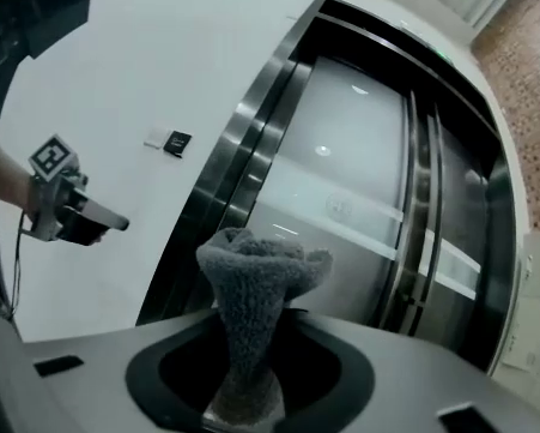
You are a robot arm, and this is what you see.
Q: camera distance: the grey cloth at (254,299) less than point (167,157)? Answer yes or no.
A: Yes.
